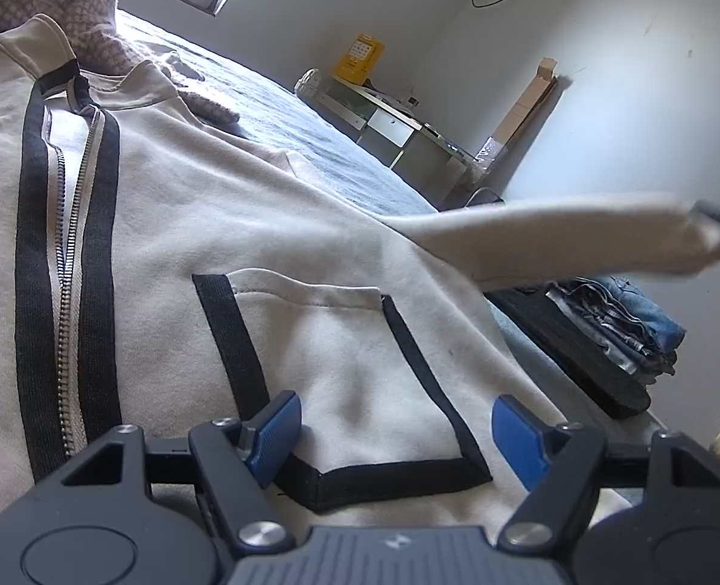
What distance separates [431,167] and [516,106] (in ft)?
1.725

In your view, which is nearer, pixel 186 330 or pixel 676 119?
pixel 186 330

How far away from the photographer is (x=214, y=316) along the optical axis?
0.561 feet

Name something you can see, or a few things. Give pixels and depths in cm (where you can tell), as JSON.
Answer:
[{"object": "low cabinet", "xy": [392, 127], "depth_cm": 189.6}, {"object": "grey bed", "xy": [296, 127]}, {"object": "cream zip jacket", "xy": [199, 223], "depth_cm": 22.3}]

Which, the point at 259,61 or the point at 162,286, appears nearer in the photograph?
the point at 162,286

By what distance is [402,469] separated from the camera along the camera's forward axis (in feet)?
0.498

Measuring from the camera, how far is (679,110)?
4.825ft

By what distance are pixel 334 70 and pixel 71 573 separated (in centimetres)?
245.8

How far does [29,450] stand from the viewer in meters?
0.079

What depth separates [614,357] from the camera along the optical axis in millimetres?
628

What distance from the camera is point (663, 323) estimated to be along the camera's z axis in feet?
2.007

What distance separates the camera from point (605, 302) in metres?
0.657

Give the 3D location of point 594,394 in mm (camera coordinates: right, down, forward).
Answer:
(240, 106, 415)

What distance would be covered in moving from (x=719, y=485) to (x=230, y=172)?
0.312 metres

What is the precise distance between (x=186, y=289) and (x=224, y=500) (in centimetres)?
11.9

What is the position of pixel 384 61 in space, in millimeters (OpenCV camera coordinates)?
(117, -1284, 2284)

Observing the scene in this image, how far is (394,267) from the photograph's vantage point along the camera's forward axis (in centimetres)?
28.2

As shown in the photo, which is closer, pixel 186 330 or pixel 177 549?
pixel 177 549
